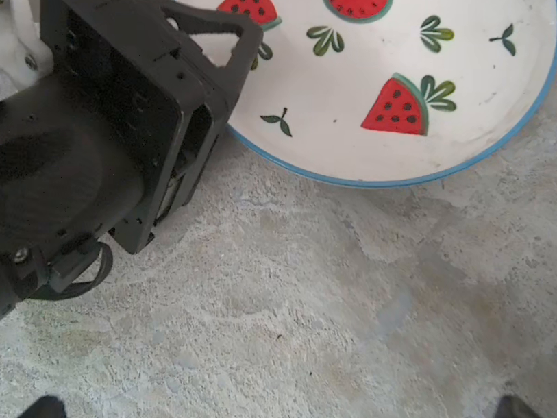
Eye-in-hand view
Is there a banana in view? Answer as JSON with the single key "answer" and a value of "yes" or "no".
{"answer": "no"}
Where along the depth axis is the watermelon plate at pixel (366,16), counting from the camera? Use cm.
25.4 centimeters
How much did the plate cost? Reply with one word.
Unknown
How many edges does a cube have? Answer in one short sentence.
A cube has 12 edges.
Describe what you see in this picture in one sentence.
A black robotic device is next to a white plate with a blue rim and painted watermelon slices, on a rough, mottled gray surface.
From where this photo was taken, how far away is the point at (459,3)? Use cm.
25.3 centimeters
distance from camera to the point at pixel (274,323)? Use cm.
22.7 centimeters
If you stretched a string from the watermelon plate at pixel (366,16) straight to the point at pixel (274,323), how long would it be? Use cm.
16.3 centimeters
